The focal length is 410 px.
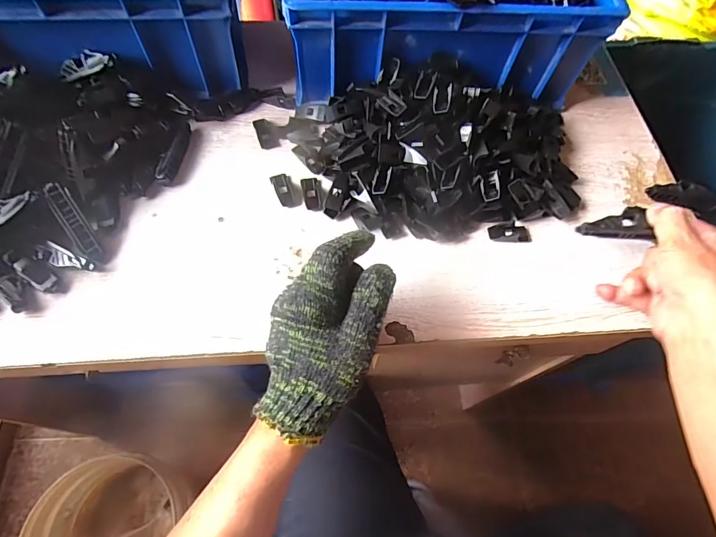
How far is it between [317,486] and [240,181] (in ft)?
1.174

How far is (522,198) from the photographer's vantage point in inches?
16.86

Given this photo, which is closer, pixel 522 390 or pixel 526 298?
pixel 526 298

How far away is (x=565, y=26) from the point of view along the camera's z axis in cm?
41.9

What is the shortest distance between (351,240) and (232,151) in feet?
0.723

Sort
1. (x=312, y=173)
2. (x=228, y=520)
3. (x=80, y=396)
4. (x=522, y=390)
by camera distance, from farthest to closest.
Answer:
(x=522, y=390) > (x=80, y=396) > (x=312, y=173) > (x=228, y=520)

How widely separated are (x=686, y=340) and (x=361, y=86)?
38.2 cm

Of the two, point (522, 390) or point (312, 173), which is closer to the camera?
point (312, 173)

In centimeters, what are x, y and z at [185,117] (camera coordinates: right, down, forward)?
(-19.0, -16.6, 45.1)

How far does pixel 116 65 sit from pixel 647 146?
0.604m

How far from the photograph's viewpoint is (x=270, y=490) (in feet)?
0.949

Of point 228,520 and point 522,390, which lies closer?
point 228,520

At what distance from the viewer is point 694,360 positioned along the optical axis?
0.991ft

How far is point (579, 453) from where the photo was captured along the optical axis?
3.249ft

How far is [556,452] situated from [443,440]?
27.4 cm

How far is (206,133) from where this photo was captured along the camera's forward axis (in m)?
0.460

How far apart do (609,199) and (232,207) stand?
410 mm

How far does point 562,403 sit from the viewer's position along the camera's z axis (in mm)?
1020

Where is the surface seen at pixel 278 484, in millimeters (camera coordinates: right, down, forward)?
(-57, 156, 295)

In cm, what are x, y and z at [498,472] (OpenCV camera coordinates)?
(35.3, 51.2, 103.1)

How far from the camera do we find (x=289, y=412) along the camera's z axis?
0.286 meters

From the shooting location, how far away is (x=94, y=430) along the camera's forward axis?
92.3cm

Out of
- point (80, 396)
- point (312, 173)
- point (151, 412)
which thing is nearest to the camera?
point (312, 173)
